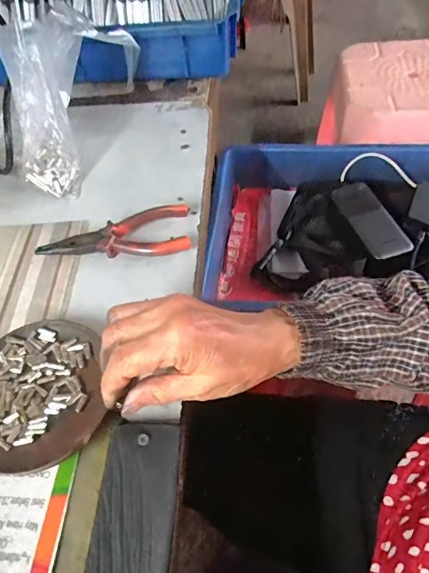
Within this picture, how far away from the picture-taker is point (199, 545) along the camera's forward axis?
744mm

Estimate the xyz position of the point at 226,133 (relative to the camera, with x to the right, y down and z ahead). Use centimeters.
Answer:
(5.4, -67.4, 184.4)

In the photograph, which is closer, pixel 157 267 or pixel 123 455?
pixel 123 455

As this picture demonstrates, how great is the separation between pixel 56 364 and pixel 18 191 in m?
0.237

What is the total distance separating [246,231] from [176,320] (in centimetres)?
38.6

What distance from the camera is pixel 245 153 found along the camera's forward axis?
0.621m

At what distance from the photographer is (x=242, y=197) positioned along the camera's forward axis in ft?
2.171

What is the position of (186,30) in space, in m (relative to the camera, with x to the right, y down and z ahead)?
(-0.034, -0.313, 0.511)

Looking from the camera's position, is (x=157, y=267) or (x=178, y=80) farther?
(x=178, y=80)

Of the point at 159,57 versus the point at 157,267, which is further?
the point at 159,57

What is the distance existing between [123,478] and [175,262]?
0.184 meters

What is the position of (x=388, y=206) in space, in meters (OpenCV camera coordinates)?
(0.238, -0.108, 0.570)

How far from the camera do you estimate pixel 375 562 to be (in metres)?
0.327

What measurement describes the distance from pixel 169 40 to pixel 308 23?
1328 mm

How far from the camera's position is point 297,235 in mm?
561

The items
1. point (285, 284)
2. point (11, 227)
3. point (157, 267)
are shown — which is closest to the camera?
point (157, 267)

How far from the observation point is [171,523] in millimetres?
257

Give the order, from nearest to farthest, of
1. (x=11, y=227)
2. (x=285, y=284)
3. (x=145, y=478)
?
(x=145, y=478)
(x=11, y=227)
(x=285, y=284)

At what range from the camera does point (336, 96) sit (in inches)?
36.21

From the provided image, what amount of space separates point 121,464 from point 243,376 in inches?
3.98

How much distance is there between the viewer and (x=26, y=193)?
46.1cm

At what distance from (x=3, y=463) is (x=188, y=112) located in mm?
436

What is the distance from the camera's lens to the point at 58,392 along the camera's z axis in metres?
0.312
